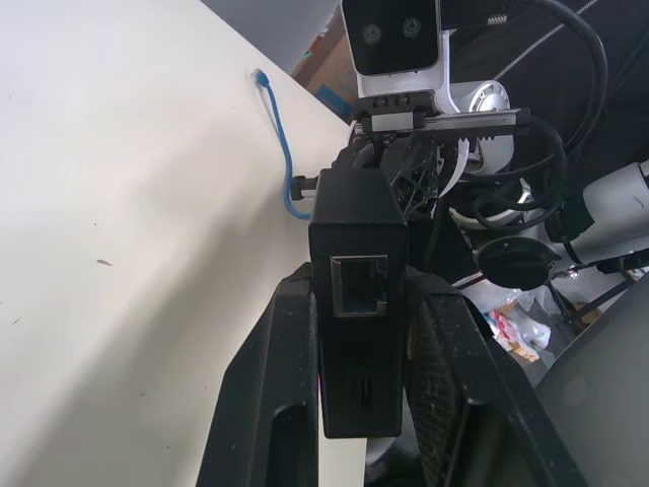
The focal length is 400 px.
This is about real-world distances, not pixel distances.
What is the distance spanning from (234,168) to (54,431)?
0.830ft

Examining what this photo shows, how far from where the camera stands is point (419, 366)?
78 mm

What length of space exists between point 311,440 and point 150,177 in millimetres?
272

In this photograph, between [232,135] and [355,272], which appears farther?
[232,135]

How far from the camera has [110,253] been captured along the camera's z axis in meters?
0.229

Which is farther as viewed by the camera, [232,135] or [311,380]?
[232,135]

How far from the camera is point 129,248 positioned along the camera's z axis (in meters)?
0.240

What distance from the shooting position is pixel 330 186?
10.6 centimetres

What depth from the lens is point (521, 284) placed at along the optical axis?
354 millimetres

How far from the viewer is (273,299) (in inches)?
3.22

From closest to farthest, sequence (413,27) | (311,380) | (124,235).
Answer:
1. (311,380)
2. (413,27)
3. (124,235)

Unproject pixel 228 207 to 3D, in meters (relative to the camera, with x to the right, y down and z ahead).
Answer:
(-0.078, -0.031, 0.329)

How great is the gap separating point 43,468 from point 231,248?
0.175 meters

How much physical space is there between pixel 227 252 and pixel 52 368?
0.139m

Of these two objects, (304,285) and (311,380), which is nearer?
(311,380)

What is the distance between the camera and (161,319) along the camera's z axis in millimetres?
227

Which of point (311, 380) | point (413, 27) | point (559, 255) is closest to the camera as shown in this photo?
point (311, 380)

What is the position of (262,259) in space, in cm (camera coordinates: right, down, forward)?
(-5.0, 1.1, 32.0)

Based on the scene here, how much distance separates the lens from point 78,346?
190 millimetres

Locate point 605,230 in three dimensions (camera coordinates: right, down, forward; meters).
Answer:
(0.234, -0.012, 0.330)

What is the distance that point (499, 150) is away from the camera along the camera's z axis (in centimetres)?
35.9

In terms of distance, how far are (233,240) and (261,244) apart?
2.8cm
